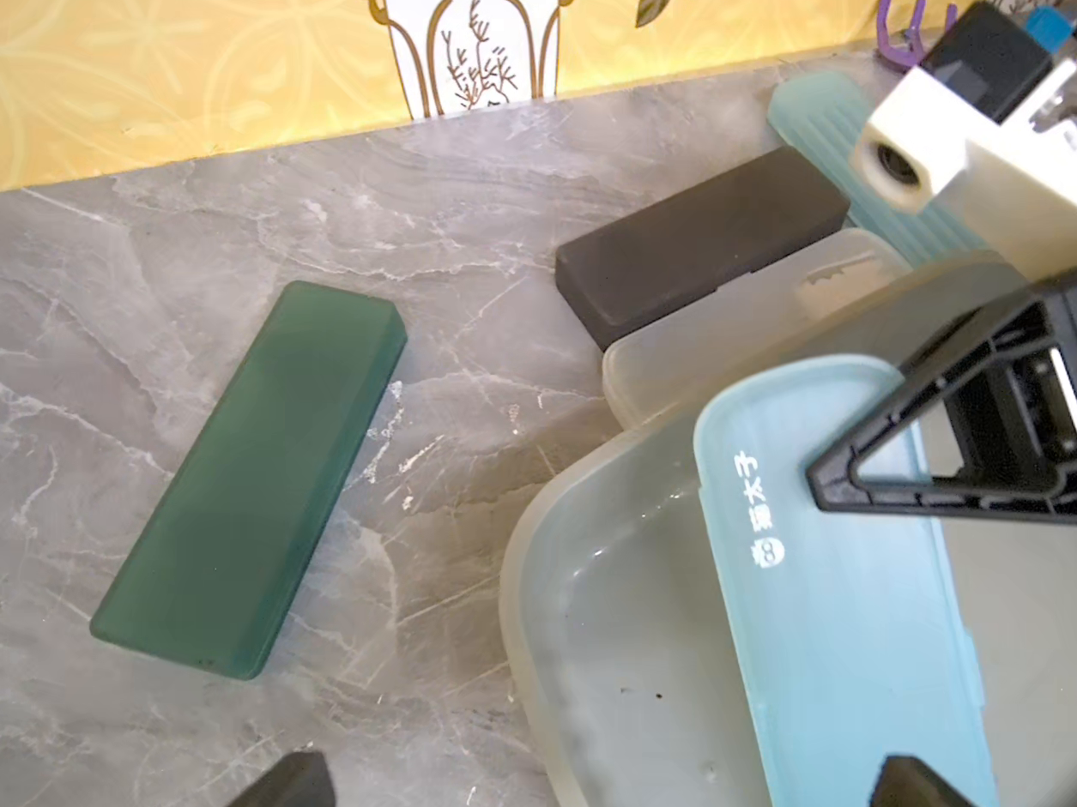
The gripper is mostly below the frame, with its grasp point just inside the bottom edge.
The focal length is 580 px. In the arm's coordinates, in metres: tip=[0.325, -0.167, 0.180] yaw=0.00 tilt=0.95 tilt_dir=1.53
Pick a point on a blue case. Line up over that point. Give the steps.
Blue case: pixel (853, 643)
Where the gripper would land: (575, 785)
Error right in the picture: about 0.096 m
Error up in the picture: about 0.040 m
Picture right, in the arm's axes = (cos(yaw), sin(yaw)) = (cos(0.00), sin(0.00)) = (1.000, 0.000)
Picture up, in the arm's axes = (-sin(yaw), cos(yaw)) = (0.000, 1.000)
Move = error right * picture right + error up * picture up = 0.096 * (1.000, 0.000) + 0.040 * (0.000, 1.000) = (0.096, 0.040) m
New position = tip + move = (0.325, -0.167) + (0.096, 0.040) = (0.421, -0.127) m
Distance to move = sqrt(0.096^2 + 0.040^2) = 0.104 m
Lined up before moving (within 0.02 m)? 0.104 >= 0.02, so no
